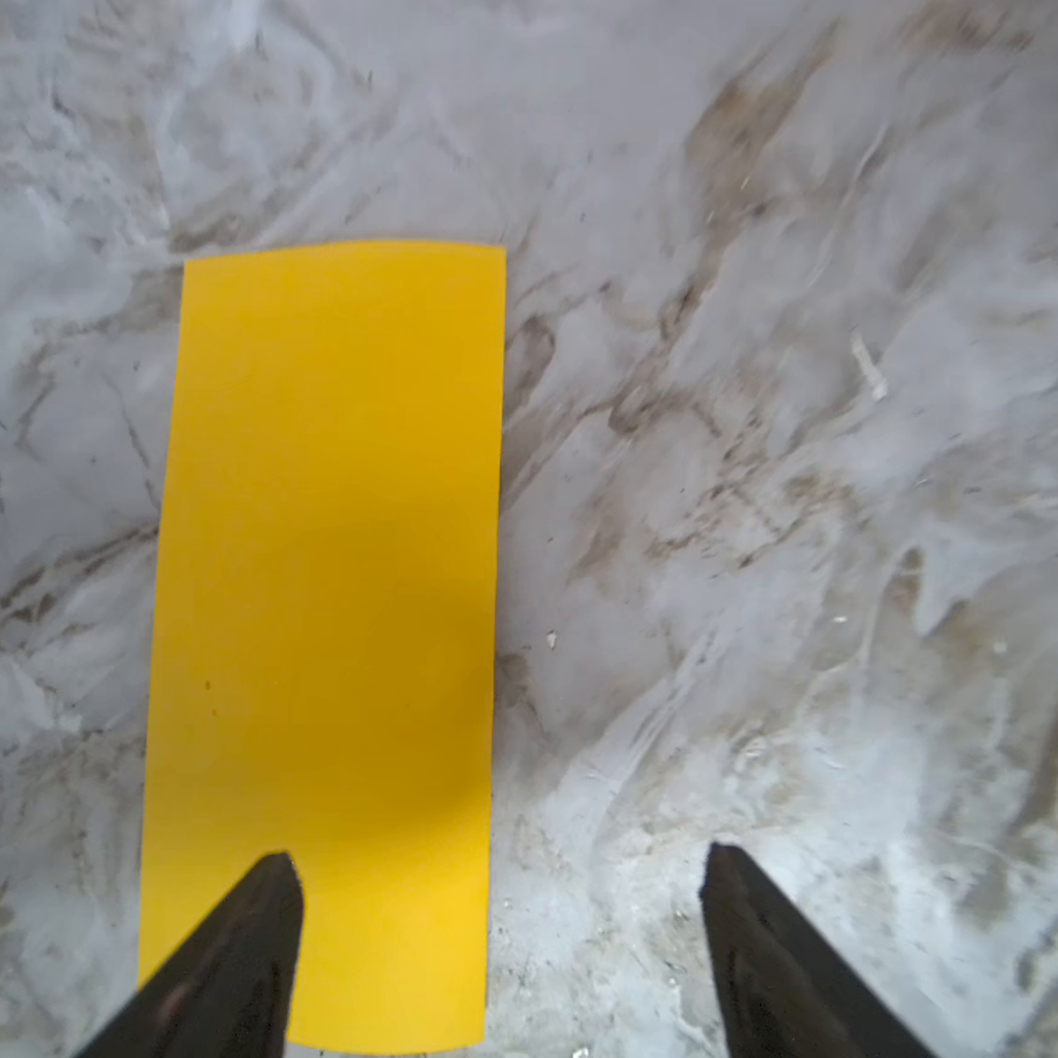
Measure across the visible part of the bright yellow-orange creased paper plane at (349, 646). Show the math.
Real size ≈ 9.6 cm
Endpoints: (154, 641), (492, 650)
Apparent size = √((492 - 154)² + (650 - 641)²) = 338 px
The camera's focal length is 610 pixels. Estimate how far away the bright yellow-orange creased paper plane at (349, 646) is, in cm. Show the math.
Depth = focal length · real size / apparent size = 610 · 9.6 / 338 = 17.3 cm
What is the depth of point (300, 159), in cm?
18.4
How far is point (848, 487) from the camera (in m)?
0.164
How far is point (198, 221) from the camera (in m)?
0.185
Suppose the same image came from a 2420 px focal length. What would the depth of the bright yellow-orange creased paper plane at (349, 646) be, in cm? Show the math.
Depth = focal length · real size / apparent size = 2420 · 9.6 / 338 = 68.7 cm
